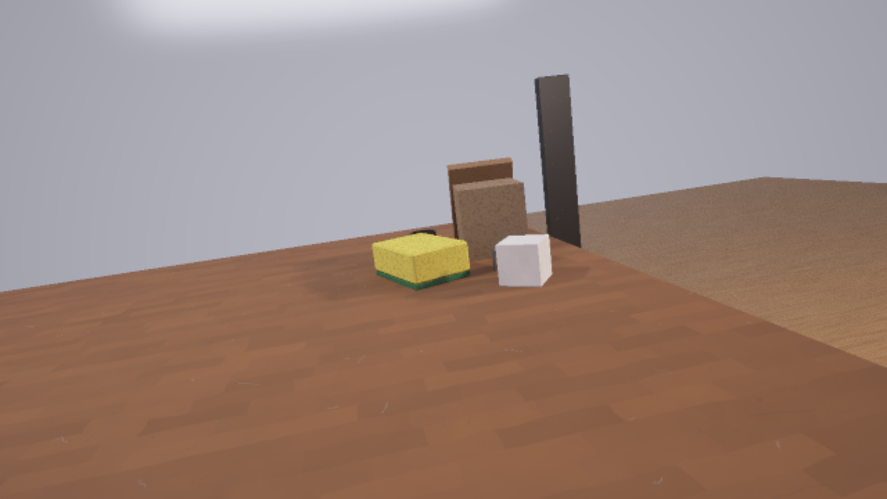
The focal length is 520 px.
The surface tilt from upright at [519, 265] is 0°.
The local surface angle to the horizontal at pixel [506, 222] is 90°.
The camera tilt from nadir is 78°.
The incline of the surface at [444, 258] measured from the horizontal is 90°.
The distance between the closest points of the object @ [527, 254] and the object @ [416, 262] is 5 cm.
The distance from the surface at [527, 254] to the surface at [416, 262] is 11 cm.
